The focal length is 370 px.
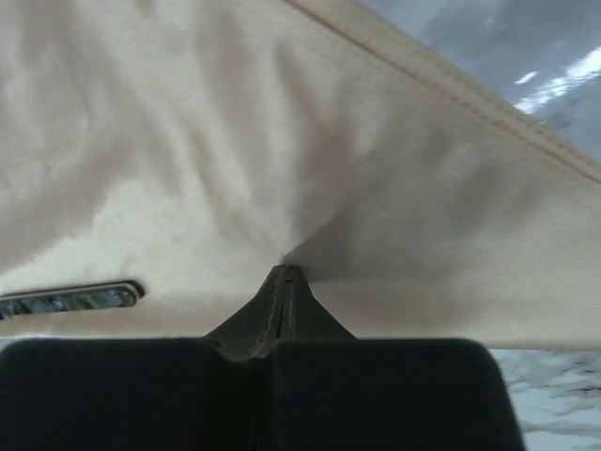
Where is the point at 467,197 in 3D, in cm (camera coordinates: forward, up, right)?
(11.5, 0.9, 5.1)

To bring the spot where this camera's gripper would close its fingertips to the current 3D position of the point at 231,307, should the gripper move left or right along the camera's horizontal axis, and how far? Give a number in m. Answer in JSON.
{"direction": "left", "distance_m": 0.027}

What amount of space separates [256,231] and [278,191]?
0.070 feet

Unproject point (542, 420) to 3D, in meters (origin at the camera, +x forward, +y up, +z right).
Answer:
(0.156, -0.083, 0.103)

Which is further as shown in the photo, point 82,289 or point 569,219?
point 82,289

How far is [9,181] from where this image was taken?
170 millimetres

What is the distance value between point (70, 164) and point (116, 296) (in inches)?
2.70

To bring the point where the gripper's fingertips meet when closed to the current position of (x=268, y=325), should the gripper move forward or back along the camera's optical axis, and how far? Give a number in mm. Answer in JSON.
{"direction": "back", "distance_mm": 61}

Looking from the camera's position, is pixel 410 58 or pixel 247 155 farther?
pixel 247 155

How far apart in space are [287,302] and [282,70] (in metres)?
0.069

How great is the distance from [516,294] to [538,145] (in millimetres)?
53

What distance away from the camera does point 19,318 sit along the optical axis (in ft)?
0.729

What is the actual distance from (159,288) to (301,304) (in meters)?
0.102

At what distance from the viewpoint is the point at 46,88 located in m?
0.141

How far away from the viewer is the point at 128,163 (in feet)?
0.477

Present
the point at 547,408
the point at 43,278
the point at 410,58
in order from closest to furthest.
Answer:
the point at 410,58, the point at 547,408, the point at 43,278

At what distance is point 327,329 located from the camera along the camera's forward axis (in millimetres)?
85

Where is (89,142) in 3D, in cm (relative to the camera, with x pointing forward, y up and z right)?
(14.6, 3.4, -8.5)

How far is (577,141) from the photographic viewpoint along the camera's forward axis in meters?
0.100

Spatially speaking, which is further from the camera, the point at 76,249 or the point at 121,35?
the point at 76,249

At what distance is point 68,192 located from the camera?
163 mm

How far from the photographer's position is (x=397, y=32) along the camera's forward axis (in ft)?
0.323

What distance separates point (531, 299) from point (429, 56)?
0.088m

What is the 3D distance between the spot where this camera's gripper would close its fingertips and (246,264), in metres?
0.019

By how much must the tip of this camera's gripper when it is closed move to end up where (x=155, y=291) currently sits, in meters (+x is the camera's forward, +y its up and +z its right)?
(0.029, -0.012, -0.066)

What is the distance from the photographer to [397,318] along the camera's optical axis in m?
0.146

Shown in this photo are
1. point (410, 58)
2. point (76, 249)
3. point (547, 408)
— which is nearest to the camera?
point (410, 58)
